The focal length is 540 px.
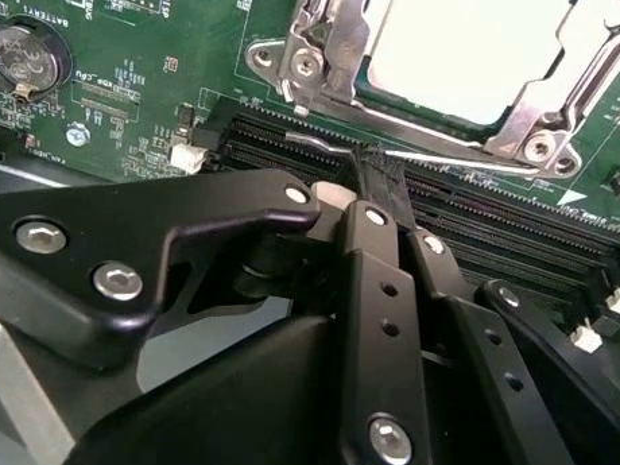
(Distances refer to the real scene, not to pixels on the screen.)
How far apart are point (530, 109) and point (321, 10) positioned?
0.200ft

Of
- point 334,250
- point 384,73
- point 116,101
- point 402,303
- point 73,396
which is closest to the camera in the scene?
point 73,396

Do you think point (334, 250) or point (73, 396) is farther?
point (334, 250)

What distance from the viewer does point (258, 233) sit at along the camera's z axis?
107mm

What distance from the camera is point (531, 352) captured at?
0.347 ft

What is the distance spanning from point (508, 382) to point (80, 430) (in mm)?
64

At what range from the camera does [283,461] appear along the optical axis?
66 millimetres

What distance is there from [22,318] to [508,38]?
0.391 ft

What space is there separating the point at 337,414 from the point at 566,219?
0.13m

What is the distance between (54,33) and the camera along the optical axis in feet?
0.50

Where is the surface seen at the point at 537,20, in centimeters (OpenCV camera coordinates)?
(5.5, -5.1, 12.5)

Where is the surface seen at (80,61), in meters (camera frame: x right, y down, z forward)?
(-0.068, -0.051, 0.159)

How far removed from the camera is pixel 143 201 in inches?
3.60

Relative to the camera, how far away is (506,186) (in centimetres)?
16.5

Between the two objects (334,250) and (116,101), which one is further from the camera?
(116,101)

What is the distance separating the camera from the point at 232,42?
14.7cm

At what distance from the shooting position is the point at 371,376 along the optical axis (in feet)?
0.24

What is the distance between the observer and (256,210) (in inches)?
4.08

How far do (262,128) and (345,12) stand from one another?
44 millimetres

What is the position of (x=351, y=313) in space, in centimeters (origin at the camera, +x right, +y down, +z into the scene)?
(0.7, 1.3, 8.6)

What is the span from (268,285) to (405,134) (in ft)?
0.22

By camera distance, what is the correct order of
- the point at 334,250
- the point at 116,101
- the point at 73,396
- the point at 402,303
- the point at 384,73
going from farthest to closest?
the point at 116,101 → the point at 384,73 → the point at 334,250 → the point at 402,303 → the point at 73,396

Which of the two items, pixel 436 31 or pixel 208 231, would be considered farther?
pixel 436 31
